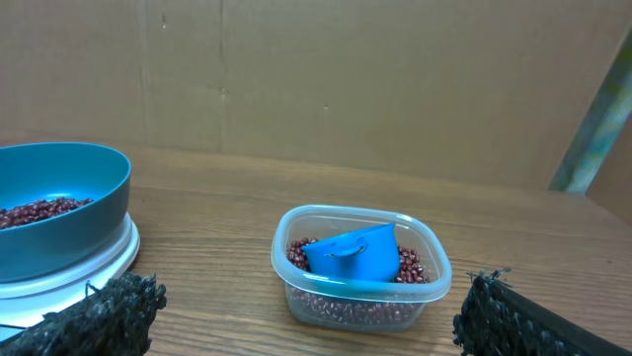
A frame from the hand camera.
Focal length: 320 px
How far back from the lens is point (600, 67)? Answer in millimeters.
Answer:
566mm
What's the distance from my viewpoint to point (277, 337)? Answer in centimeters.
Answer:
28.3cm
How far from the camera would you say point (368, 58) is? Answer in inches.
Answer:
21.9in
